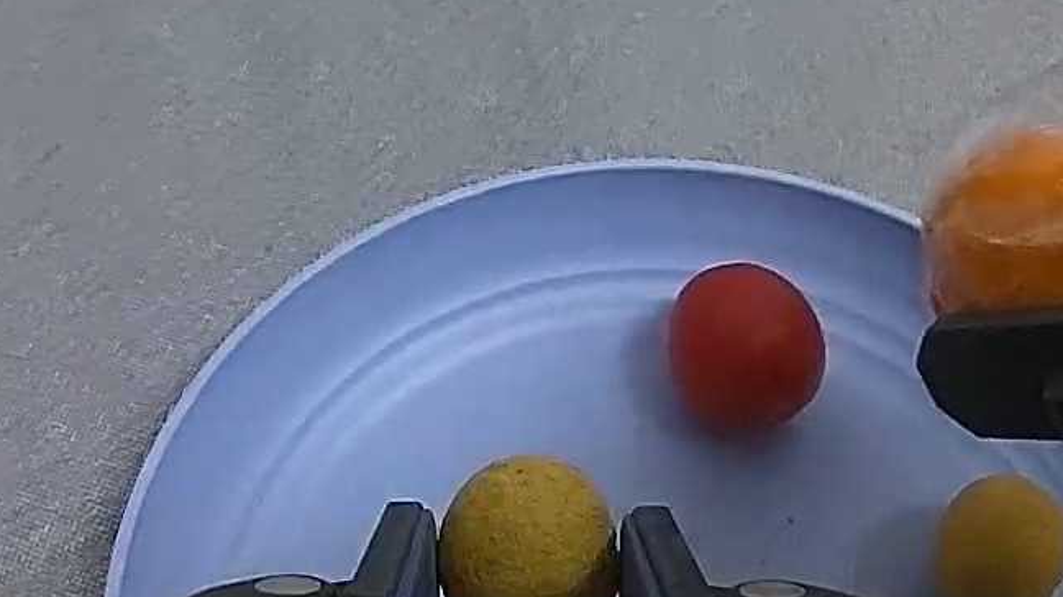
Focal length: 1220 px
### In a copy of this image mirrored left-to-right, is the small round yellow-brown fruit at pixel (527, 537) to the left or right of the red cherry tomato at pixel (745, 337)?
right

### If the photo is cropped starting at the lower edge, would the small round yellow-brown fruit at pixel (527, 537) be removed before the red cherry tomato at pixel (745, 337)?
yes

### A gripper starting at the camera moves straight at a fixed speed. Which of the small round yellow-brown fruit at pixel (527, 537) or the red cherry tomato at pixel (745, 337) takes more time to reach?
the red cherry tomato

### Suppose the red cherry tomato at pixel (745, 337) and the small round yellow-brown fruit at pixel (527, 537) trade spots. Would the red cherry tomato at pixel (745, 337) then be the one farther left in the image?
yes

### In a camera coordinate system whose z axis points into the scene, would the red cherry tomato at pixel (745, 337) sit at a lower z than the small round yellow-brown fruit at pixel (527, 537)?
no

